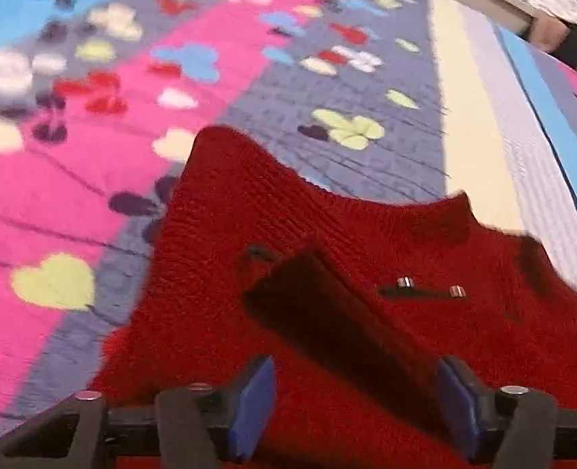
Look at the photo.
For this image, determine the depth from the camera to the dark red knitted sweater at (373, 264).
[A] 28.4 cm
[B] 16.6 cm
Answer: A
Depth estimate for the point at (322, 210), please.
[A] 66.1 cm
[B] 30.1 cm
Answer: B
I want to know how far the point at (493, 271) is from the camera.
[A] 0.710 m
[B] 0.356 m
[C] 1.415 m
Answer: B
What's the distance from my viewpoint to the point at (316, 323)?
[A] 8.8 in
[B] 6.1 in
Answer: A
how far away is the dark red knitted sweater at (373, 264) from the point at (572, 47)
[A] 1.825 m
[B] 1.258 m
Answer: A
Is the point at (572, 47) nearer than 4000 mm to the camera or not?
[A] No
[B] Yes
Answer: B
